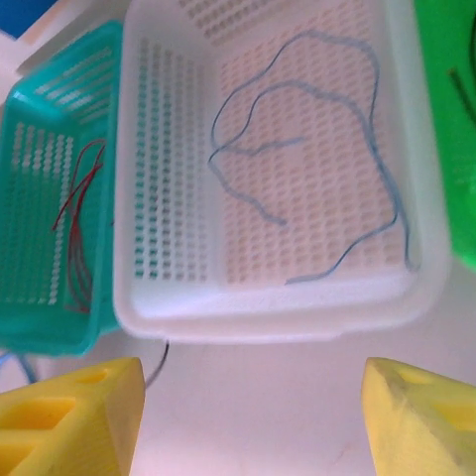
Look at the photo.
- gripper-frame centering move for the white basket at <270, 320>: right 0.4 inches; down 3.3 inches
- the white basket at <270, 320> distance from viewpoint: 9.7 inches
